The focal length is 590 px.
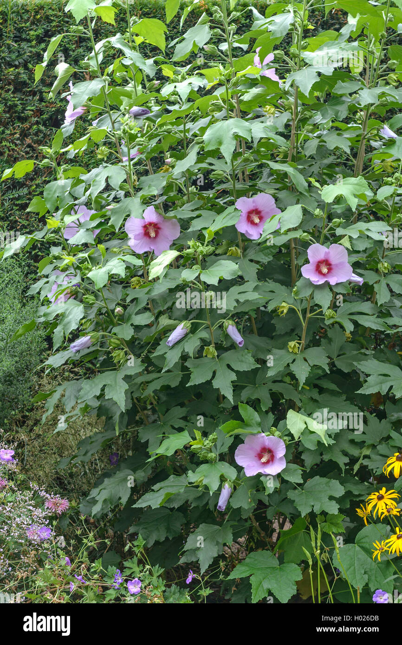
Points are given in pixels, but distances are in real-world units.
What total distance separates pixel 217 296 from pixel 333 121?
1.12 meters

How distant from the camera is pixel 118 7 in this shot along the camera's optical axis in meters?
2.52

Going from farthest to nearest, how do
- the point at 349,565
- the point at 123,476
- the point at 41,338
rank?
the point at 41,338 → the point at 123,476 → the point at 349,565

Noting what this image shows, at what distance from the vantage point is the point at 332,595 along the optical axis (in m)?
2.36

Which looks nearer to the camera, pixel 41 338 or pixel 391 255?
pixel 391 255

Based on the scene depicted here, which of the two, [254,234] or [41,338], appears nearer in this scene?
[254,234]

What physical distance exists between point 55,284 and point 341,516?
145cm

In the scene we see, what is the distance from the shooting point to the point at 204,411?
2.35 meters

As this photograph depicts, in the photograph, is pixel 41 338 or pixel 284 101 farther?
pixel 41 338

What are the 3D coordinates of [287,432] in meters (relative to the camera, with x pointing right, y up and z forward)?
(0.31, -0.40, 2.13)

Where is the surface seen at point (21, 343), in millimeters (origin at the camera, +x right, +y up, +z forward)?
(-1180, -136, 3861)

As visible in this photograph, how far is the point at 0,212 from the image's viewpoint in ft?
15.2

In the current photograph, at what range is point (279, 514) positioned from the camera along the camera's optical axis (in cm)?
254

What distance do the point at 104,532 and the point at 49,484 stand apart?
0.60 metres

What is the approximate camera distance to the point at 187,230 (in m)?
2.29

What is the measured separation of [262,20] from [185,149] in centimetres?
62

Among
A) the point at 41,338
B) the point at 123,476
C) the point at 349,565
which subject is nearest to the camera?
the point at 349,565

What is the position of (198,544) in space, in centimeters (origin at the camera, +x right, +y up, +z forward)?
(-1, -79, 210)

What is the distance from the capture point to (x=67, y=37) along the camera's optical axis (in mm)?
4613

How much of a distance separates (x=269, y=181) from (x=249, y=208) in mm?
256

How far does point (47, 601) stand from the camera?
216 centimetres

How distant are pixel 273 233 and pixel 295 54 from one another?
2.03 feet

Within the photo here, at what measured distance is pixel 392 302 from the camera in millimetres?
2479
